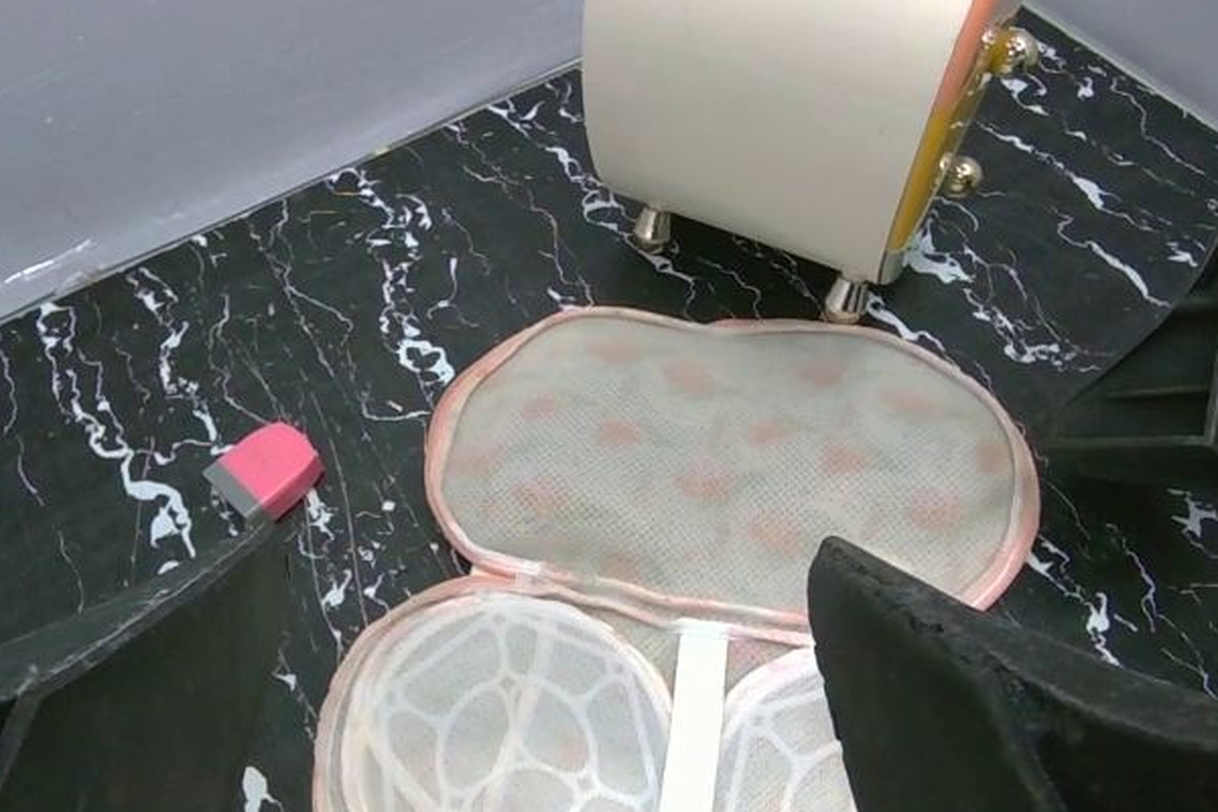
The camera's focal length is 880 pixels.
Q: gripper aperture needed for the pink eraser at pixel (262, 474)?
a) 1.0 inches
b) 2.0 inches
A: b) 2.0 inches
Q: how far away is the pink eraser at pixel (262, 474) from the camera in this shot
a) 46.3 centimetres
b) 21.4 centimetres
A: a) 46.3 centimetres
